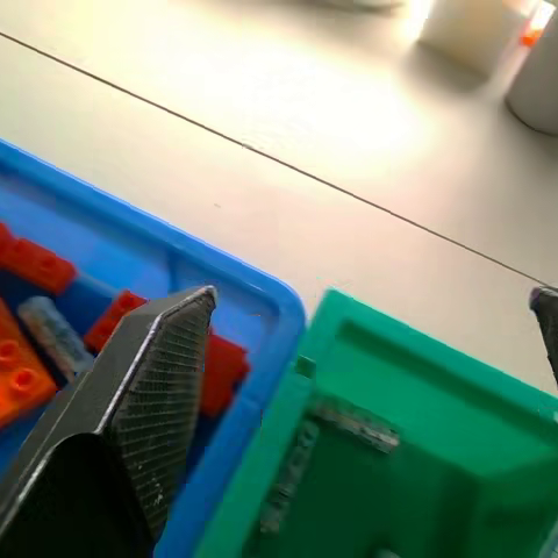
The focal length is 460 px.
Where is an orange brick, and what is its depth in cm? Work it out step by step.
Pixel: (26, 258)
Edges: (5, 248), (70, 282)
Span in the image = √((70 - 5)² + (282 - 248)²) = 73 px
Actual span ≈ 3.3 cm
Depth = focal length × actual span / span in the image = 460 × 3.3 / 73 = 20.8 cm
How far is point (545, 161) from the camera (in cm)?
37.6
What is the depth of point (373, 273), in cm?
27.2
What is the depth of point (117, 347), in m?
0.067
